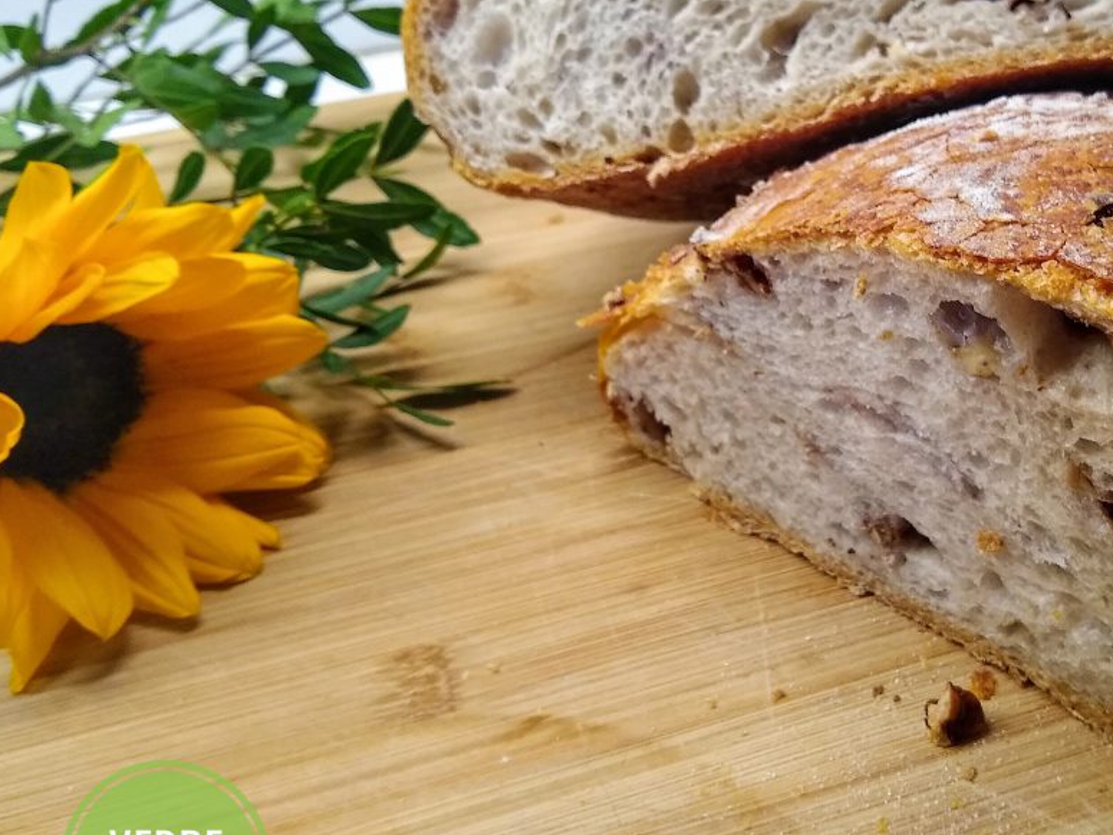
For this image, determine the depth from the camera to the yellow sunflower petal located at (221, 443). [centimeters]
~39.6 centimeters
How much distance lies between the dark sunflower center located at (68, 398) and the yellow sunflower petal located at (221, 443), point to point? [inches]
~1.3 inches
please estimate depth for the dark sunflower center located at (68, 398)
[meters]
~0.377 meters
